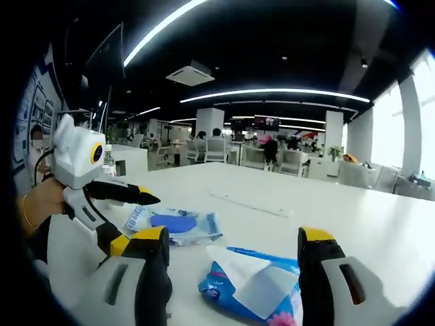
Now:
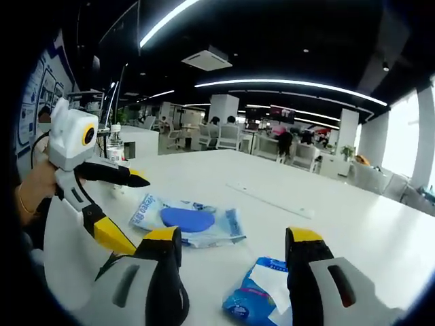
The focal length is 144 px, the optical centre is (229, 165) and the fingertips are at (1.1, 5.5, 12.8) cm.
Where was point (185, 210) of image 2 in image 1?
[171, 216]
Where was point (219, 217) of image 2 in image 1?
[201, 220]
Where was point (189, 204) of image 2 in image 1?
[175, 211]
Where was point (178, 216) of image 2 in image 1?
[165, 221]
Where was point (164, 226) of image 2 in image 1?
[151, 227]
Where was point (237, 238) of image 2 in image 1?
[215, 235]
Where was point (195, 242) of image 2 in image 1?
[179, 240]
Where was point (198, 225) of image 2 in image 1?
[182, 227]
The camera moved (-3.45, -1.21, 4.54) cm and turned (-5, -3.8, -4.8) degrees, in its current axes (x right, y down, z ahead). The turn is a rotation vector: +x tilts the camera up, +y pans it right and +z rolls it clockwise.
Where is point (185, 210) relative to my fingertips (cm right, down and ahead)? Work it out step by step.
Match in image 1: (171, 216)
Lens distortion: too large to triangulate
Estimated depth ≈ 28.4 cm
Right of the camera ≈ -9.3 cm
Down from the camera ≈ 9.4 cm
From the fingertips = (right, down, depth) − fingertips = (-9.3, 9.4, 28.4) − (1.1, 5.5, 12.8) = (-10.4, 3.9, 15.6) cm
Would the fingertips close on that exact spot? no
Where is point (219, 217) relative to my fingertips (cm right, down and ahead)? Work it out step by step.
Match in image 1: (201, 220)
Lens distortion: too large to triangulate
Estimated depth ≈ 28.5 cm
Right of the camera ≈ -2.0 cm
Down from the camera ≈ 10.8 cm
From the fingertips = (right, down, depth) − fingertips = (-2.0, 10.8, 28.5) − (1.1, 5.5, 12.8) = (-3.1, 5.3, 15.7) cm
Would the fingertips close on that exact spot? no
